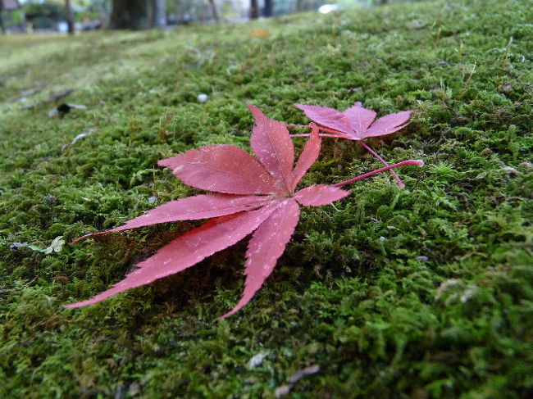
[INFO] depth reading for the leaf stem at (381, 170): 9 cm.
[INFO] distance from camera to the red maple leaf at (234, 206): 8 cm.
